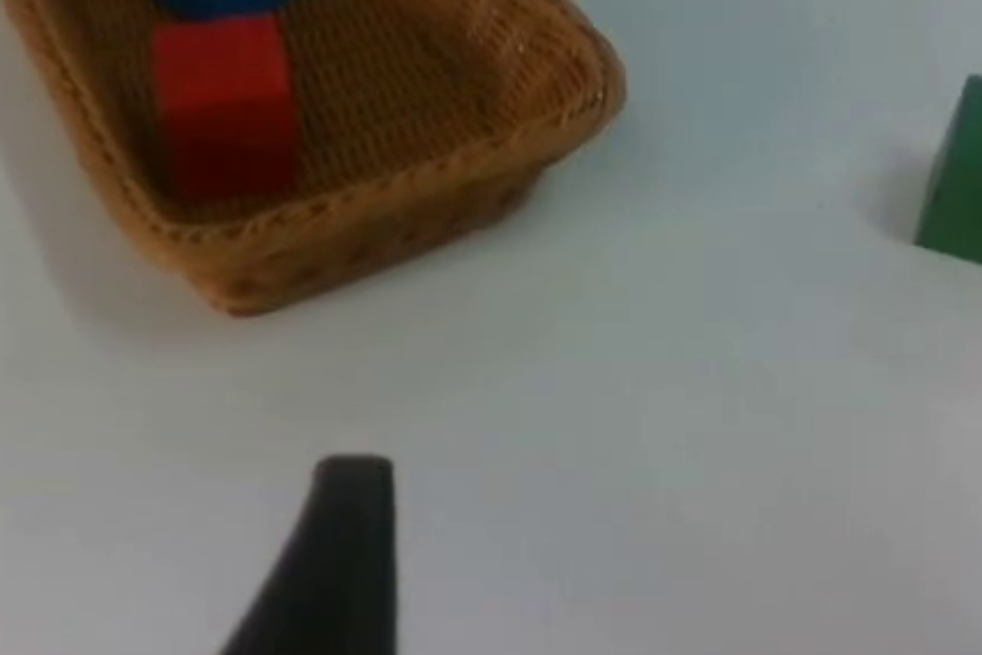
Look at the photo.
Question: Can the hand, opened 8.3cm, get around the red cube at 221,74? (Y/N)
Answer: Y

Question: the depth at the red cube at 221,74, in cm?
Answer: It's roughly 52.6cm from the lens.

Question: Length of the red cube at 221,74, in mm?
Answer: My estimate is 68mm.

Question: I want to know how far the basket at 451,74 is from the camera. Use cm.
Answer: The depth is 59.8cm.

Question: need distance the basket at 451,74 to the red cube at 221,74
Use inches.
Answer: It comes to 4.6in.

